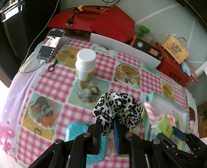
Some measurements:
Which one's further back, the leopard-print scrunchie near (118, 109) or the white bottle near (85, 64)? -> It's the white bottle.
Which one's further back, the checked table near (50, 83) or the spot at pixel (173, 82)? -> It's the spot at pixel (173, 82).
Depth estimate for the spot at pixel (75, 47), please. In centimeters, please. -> The spot at pixel (75, 47) sits about 37.0 cm away.
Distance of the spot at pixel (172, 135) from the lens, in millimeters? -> 139 mm or so.
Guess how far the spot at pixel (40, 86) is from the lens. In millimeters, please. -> Close to 248 mm.
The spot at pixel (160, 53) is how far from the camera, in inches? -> Somewhere near 16.6 in.
